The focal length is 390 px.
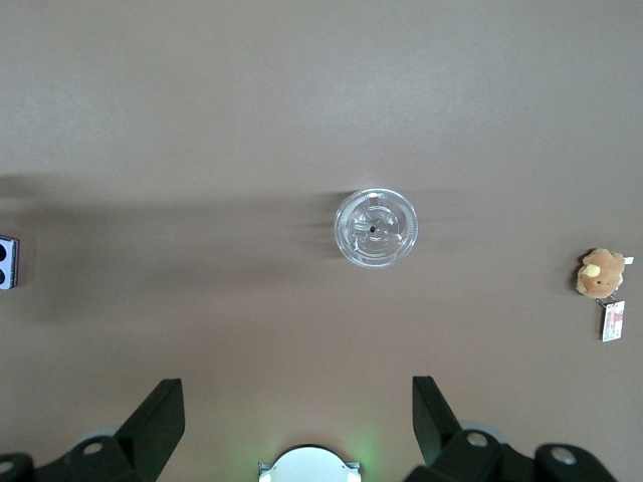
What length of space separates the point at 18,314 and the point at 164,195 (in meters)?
0.336

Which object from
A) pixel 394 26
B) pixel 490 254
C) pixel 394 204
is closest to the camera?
pixel 394 204

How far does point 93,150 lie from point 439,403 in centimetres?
62.0

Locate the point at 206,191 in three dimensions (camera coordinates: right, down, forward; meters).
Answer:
(-0.179, -0.078, 0.591)

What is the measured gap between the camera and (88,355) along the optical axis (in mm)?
667

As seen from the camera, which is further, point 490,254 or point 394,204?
point 490,254

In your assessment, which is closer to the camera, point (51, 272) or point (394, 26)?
point (394, 26)

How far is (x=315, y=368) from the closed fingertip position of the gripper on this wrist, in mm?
528

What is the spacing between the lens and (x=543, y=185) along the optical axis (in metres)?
0.585

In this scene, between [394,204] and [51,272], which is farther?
[51,272]

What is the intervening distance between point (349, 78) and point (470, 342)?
46.6cm

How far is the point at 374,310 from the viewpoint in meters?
0.640

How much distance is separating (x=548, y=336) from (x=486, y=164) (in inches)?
12.43

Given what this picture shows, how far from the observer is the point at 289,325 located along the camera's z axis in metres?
0.648

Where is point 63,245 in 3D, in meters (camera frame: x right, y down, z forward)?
(-0.415, 0.005, 0.614)

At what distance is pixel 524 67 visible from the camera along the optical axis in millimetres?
542

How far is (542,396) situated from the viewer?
67.9cm

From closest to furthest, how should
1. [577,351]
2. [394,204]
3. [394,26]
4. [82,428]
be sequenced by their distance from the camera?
[394,204] → [394,26] → [577,351] → [82,428]

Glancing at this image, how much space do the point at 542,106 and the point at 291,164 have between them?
1.219 feet

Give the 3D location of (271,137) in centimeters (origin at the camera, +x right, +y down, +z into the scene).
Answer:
(-7.7, -15.5, 57.0)

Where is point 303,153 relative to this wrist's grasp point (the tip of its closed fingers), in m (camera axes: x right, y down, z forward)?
(-0.019, -0.192, 0.412)

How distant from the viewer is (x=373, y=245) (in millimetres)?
468

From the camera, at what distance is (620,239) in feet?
1.986

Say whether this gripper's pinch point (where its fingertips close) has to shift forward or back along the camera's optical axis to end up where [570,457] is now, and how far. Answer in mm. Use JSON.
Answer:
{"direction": "back", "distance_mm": 71}

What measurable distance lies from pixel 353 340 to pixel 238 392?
224 millimetres

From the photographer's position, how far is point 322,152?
57.5 centimetres

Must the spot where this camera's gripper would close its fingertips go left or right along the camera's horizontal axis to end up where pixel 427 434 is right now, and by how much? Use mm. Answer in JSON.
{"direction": "right", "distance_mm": 45}
